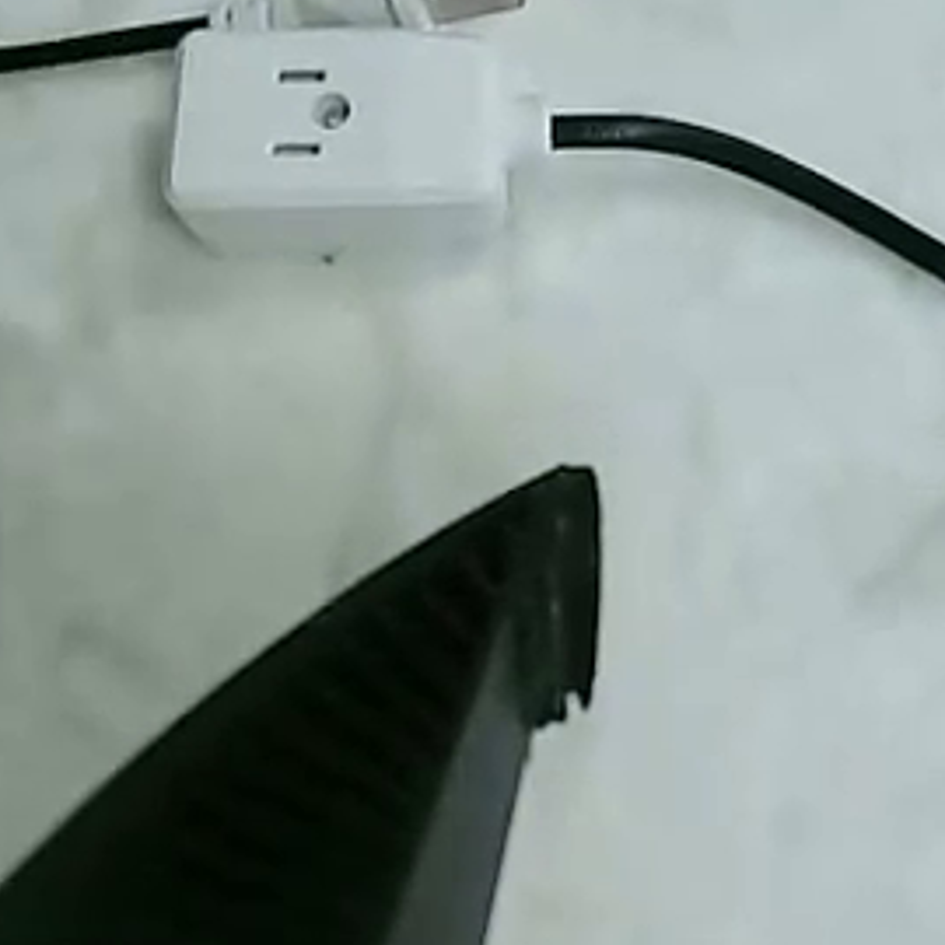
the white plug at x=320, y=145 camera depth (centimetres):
22.6
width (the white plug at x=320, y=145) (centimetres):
3.2
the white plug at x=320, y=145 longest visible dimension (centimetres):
5.3
